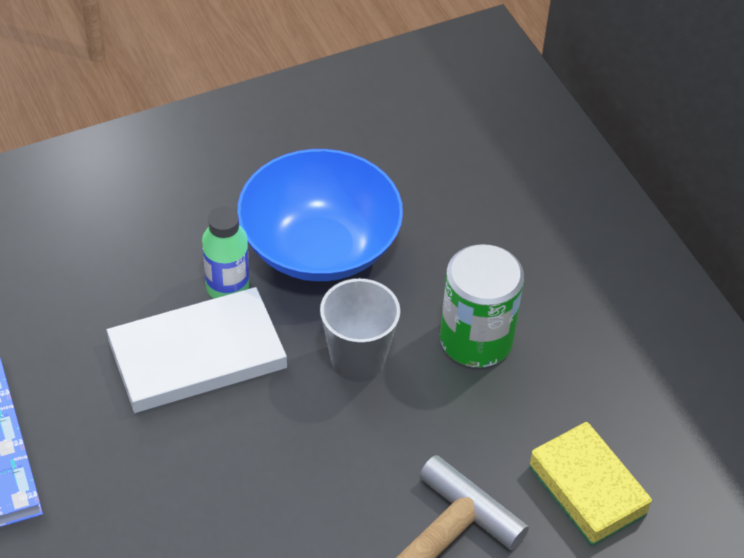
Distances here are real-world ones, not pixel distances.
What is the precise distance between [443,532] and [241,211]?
0.407 m

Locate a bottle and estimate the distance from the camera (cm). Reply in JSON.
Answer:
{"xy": [225, 253], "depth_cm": 156.3}

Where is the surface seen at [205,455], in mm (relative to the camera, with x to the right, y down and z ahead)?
(-158, 167, 1506)

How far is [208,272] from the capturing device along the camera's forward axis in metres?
1.595

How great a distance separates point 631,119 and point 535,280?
1.060 feet

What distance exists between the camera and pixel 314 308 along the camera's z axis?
5.314 feet

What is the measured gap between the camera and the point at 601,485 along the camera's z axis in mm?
1464

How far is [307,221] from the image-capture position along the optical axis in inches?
66.40

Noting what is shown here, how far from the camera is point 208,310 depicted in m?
1.588

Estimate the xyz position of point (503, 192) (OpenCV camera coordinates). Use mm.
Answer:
(144, -94, 1728)

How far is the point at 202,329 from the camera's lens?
1573 mm

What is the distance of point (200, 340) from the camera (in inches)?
61.59

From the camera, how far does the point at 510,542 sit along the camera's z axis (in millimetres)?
1436

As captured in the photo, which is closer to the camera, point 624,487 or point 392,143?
point 624,487

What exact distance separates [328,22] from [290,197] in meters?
1.141

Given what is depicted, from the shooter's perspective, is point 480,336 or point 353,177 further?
point 353,177

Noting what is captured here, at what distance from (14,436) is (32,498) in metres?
0.071

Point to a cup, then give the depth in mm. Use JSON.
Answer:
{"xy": [359, 320], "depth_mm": 1576}

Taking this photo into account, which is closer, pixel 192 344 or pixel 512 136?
pixel 192 344
